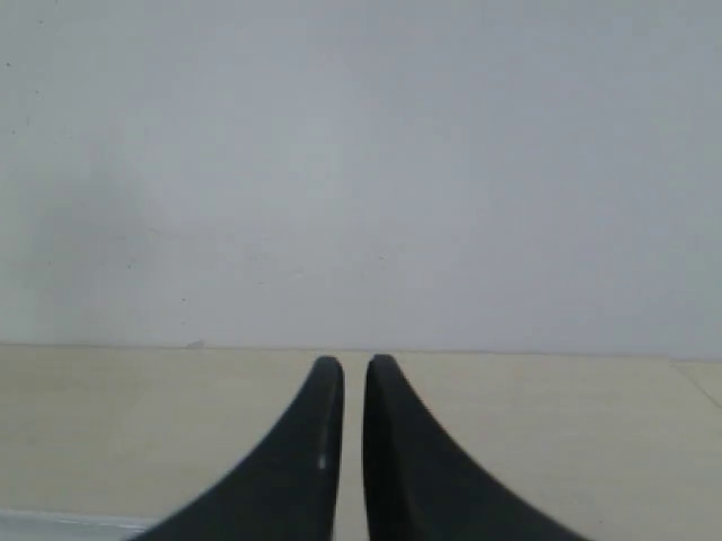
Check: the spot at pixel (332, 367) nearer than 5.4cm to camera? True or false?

false

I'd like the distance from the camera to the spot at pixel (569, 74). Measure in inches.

It's roughly 22.3in from the lens.

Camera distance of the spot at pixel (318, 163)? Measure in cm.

Around 61.5cm.

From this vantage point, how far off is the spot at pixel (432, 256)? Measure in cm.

Estimated at 63.8cm.

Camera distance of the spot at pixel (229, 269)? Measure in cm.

About 66.2cm.

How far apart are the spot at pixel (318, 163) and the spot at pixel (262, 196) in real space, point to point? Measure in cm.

That's roughly 7.6cm.

